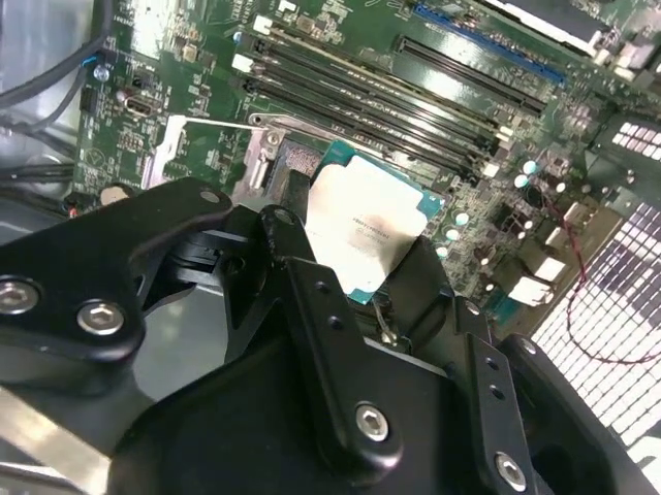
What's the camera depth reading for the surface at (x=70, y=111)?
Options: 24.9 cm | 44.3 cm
24.9 cm
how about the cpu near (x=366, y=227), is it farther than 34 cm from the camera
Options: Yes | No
No
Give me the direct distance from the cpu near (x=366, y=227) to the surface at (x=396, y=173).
2.1 cm
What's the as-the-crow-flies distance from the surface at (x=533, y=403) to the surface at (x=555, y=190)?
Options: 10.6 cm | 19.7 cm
19.7 cm
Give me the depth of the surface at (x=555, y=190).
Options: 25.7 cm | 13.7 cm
25.7 cm
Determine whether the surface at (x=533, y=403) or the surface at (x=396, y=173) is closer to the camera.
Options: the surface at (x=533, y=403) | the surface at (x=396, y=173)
the surface at (x=533, y=403)
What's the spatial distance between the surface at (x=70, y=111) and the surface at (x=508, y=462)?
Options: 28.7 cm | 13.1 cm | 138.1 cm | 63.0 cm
28.7 cm
